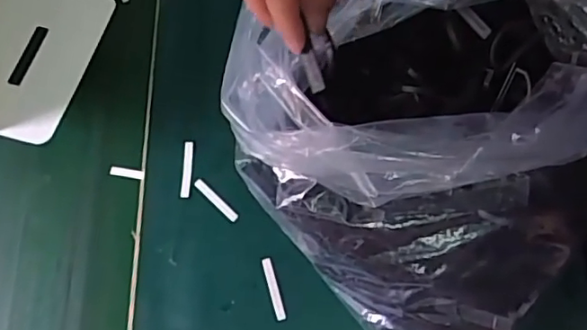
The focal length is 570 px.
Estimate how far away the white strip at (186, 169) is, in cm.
46.4
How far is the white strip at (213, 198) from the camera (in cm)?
45.5
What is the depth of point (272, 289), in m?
0.426
